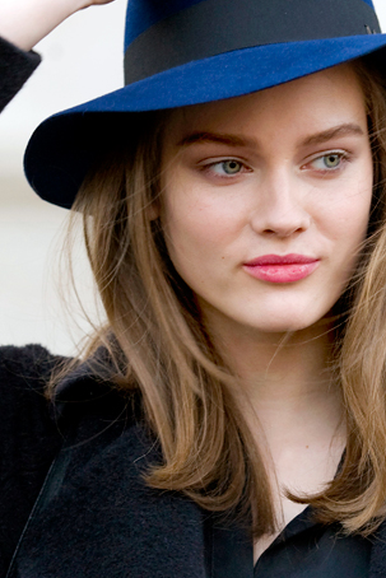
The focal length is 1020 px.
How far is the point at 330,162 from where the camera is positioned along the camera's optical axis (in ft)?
4.81

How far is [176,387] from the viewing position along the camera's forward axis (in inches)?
61.8

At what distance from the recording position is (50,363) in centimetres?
157

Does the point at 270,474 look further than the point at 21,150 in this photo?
No

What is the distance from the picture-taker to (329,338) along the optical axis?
5.50 feet

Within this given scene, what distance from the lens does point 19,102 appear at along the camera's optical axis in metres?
3.98

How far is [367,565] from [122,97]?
0.75 metres

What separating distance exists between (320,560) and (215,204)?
53 cm

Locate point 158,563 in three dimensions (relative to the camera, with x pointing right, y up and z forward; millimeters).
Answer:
(-47, -373, 1366)

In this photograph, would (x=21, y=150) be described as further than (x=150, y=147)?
Yes

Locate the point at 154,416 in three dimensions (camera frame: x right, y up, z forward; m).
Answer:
(-0.06, -0.19, 1.53)

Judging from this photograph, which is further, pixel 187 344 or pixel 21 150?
pixel 21 150

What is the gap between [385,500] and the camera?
1460mm

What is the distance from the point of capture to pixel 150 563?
137cm

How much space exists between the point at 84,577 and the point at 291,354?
0.51 meters

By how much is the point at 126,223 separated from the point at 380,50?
47cm

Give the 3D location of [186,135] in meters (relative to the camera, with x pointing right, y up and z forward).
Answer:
(-0.01, 0.22, 1.47)

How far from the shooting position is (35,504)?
144cm

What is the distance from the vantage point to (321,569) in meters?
1.44

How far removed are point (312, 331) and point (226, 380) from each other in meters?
0.18

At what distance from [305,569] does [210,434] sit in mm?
247
